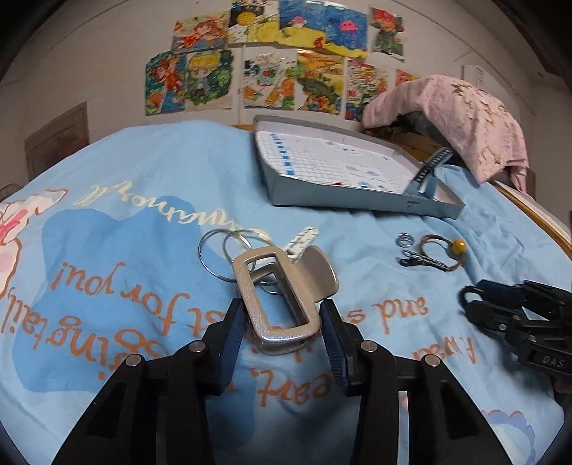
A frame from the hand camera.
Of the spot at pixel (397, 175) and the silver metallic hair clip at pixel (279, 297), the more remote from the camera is the spot at pixel (397, 175).
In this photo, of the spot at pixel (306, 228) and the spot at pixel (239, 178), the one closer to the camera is the spot at pixel (306, 228).
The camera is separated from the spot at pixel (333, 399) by 86 mm.
